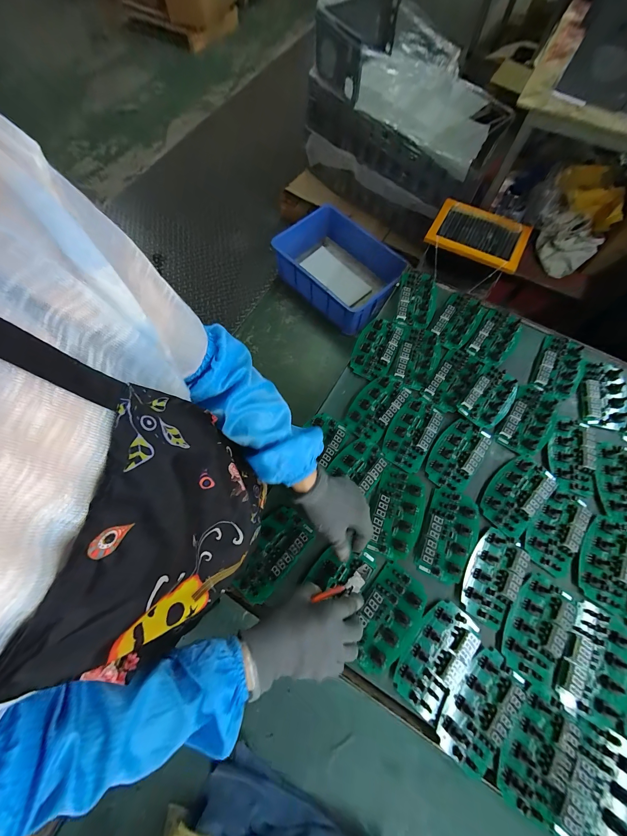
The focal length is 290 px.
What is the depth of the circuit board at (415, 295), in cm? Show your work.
Edges: (416, 270), (416, 328)
Physical size ~ 13.1 cm
Size in pixels = 328 - 270 = 58 px
Depth = focal length * physical size / size in pixels = 290 * 13.1 / 58 = 65.5 cm
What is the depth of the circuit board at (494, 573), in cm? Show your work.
Edges: (514, 542), (474, 621)
Physical size ~ 14.1 cm
Size in pixels = sqrt((514 - 474)**2 + (621 - 542)**2) = 89 px
Depth = focal length * physical size / size in pixels = 290 * 14.1 / 89 = 45.9 cm
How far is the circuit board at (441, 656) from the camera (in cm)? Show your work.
Edges: (466, 613), (411, 708)
Physical size ~ 16.1 cm
Size in pixels = sqrt((466 - 411)**2 + (708 - 613)**2) = 110 px
Depth = focal length * physical size / size in pixels = 290 * 16.1 / 110 = 42.4 cm
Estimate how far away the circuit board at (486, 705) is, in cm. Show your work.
Edges: (502, 657), (454, 761)
Physical size ~ 15.9 cm
Size in pixels = sqrt((502 - 454)**2 + (761 - 657)**2) = 115 px
Depth = focal length * physical size / size in pixels = 290 * 15.9 / 115 = 40.1 cm
